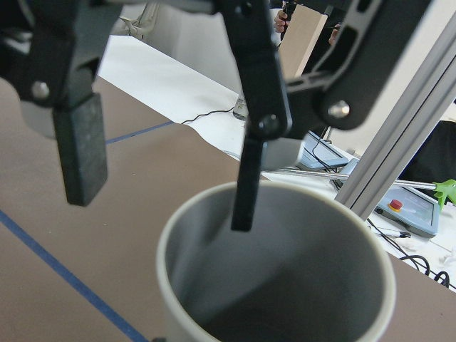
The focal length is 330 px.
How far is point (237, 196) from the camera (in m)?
0.127
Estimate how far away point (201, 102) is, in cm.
116.4
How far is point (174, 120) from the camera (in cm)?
97.5
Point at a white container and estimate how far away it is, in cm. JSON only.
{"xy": [308, 276], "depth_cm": 17.8}
